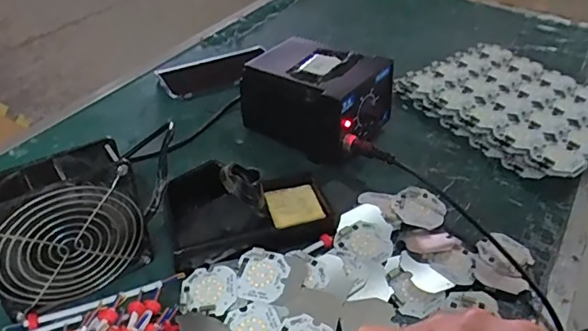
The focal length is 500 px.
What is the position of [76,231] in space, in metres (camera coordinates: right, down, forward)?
(-0.166, 0.050, 0.384)

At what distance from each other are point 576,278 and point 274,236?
0.28m

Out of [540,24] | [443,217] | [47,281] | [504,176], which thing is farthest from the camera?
[540,24]

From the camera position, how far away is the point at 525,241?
0.48 m

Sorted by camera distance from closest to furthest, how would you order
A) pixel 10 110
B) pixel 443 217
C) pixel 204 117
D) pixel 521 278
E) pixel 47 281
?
pixel 47 281, pixel 521 278, pixel 443 217, pixel 204 117, pixel 10 110

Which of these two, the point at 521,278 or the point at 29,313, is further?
the point at 521,278

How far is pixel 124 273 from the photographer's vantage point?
0.44m

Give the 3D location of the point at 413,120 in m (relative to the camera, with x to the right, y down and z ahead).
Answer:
(0.152, -0.056, 0.635)

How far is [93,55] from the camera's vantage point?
2075 millimetres

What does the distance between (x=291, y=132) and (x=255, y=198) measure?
148 mm

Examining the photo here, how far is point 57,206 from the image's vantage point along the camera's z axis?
36.5 cm

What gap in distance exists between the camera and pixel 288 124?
1.850 feet

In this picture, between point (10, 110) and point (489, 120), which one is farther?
point (10, 110)

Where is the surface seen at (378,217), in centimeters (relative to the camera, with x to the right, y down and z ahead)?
(8.2, 5.0, 48.5)

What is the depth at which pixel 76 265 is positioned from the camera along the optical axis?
0.40 meters

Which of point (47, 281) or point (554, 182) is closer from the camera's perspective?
point (47, 281)

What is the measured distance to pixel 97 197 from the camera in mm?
379

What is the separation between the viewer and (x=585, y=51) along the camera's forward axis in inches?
31.95

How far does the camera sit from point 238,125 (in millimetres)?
611

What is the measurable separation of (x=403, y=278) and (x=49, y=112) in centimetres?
174.3

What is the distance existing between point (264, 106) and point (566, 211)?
1.119 ft

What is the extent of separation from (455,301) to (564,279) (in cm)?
11.5

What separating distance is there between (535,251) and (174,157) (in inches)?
15.11
